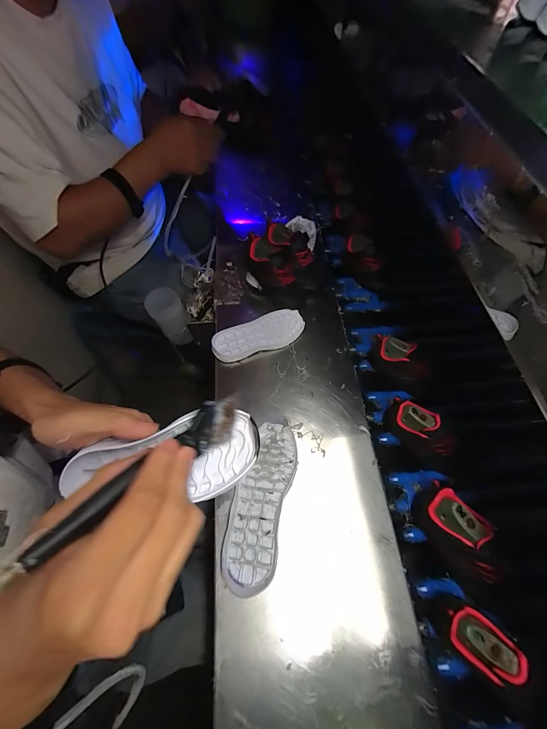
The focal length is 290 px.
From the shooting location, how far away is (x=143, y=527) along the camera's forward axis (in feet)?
0.484

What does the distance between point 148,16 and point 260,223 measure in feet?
3.282

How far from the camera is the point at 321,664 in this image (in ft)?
1.073

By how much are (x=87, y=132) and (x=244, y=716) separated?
904 millimetres

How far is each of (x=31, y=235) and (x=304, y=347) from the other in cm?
52.8

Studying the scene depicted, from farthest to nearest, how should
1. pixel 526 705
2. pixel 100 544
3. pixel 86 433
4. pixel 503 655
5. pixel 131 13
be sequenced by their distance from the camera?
pixel 131 13, pixel 526 705, pixel 503 655, pixel 86 433, pixel 100 544

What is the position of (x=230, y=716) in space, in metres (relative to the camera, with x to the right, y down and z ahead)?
(-0.046, 0.380, 0.313)

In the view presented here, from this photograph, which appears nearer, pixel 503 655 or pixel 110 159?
pixel 503 655

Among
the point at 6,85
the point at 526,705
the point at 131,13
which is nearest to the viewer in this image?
the point at 526,705

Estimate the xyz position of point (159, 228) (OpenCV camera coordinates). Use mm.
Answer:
(-309, -369, 785)

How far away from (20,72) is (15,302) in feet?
2.180

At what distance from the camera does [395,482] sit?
0.458 m

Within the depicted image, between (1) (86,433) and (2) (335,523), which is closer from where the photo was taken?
(1) (86,433)

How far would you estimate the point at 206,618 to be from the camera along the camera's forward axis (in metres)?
0.466

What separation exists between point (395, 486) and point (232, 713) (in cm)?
33.2

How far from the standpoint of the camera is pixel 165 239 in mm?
667

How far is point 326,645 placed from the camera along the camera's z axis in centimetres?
33.6

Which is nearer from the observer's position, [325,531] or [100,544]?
[100,544]

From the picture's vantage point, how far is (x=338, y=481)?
42.2 centimetres

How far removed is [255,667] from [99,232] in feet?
2.385

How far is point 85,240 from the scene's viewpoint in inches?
22.28

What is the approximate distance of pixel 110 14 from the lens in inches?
23.27

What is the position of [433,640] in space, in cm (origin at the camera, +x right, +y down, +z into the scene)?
(20.6, 35.4, 37.2)
